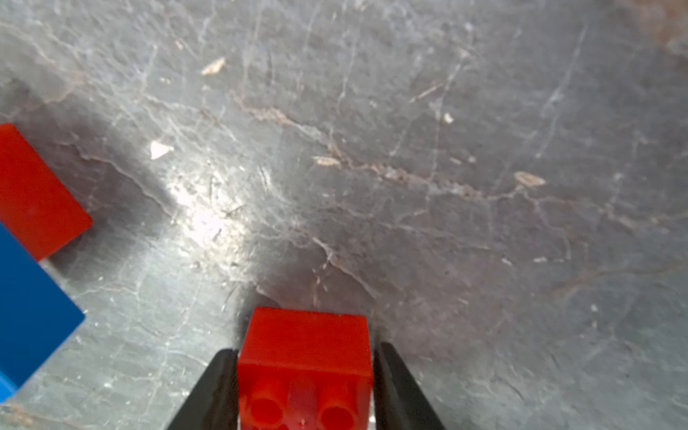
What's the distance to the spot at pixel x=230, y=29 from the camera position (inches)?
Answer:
around 2.8 inches
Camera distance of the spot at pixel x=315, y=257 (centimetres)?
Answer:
around 9.3 centimetres
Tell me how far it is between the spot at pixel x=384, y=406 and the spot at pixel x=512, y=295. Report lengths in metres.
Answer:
around 0.043 metres
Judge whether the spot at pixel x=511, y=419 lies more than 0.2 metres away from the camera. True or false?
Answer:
false
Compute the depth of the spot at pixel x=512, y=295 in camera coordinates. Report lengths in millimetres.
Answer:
around 98 millimetres
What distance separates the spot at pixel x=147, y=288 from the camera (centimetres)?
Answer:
around 9.6 centimetres
